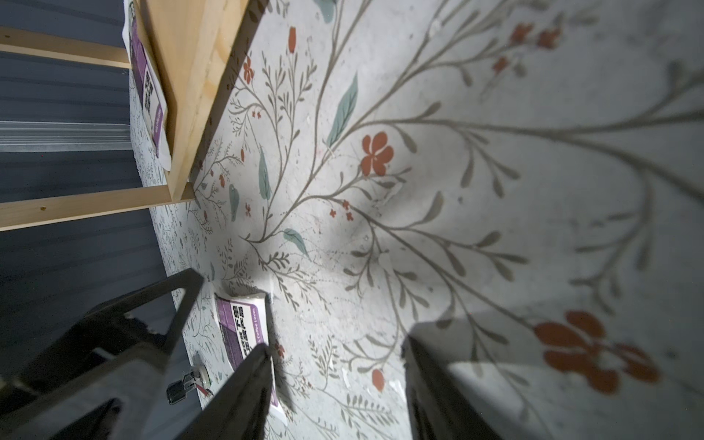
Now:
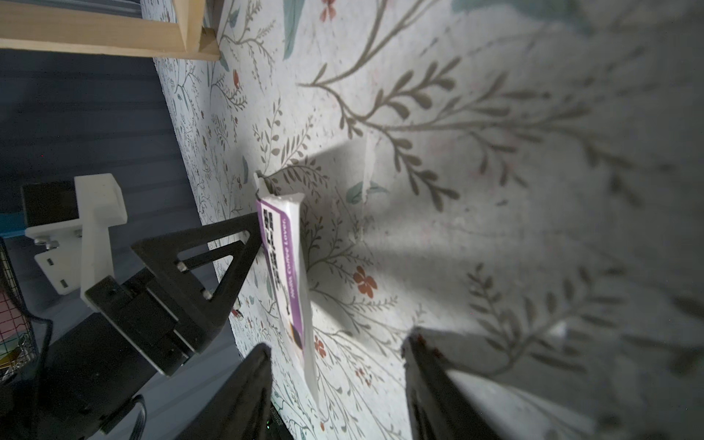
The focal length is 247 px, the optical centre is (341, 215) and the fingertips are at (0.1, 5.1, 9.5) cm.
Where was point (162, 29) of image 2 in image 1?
[156, 190]
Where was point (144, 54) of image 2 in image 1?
[143, 207]
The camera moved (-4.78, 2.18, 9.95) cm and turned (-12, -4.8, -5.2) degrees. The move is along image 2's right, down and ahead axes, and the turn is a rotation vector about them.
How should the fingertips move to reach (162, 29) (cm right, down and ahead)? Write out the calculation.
Match in image 1: (156, 190)
Lens distortion: small, but non-square pixels can throw off triangulation
Estimated depth ≈ 17.4 cm
Right of the camera ≈ -12.6 cm
Down from the camera ≈ -12.3 cm
Offset = (right, down, depth) - fingertips = (-12.6, -12.3, 17.4) - (0.1, 5.1, 9.5) = (-12.7, -17.4, 7.9) cm
Between the fingers? no
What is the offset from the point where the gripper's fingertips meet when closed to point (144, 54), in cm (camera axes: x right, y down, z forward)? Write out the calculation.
Match in image 1: (143, 207)
Lens distortion: small, but non-square pixels can throw off triangulation
Estimated depth ≈ 17.2 cm
Right of the camera ≈ -13.7 cm
Down from the camera ≈ -10.5 cm
Offset = (right, down, depth) - fingertips = (-13.7, -10.5, 17.2) - (0.1, 5.1, 9.5) = (-13.8, -15.6, 7.7) cm
Between the fingers? no
